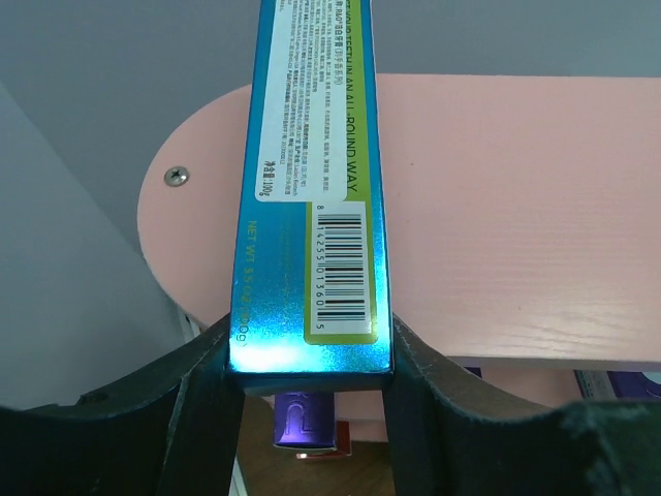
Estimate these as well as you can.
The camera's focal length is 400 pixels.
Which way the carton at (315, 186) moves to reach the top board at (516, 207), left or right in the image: right.
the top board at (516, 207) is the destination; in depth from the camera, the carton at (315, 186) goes farther
